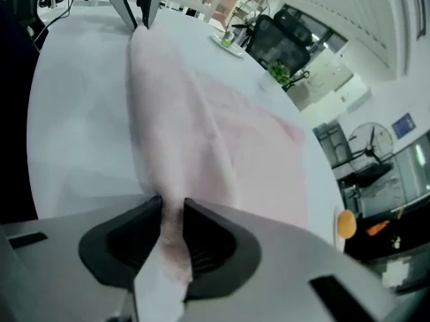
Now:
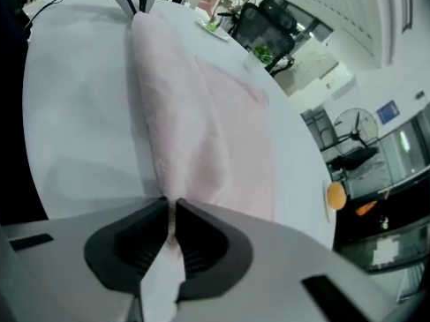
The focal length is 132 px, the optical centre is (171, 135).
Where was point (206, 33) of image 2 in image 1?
[219, 49]
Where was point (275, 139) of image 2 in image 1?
[286, 169]
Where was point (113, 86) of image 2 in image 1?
[115, 114]
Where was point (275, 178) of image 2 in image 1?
[283, 213]
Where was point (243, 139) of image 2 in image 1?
[252, 173]
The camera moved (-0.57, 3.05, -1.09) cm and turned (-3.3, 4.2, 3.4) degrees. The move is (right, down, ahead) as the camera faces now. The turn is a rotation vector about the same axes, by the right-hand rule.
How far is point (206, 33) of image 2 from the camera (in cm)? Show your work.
Same point in image 1: (219, 49)
Lens distortion: too large to triangulate
Depth ~ 35.8 cm
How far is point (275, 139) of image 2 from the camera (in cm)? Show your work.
Same point in image 1: (286, 169)
Lens distortion: too large to triangulate
Depth ~ 22.7 cm
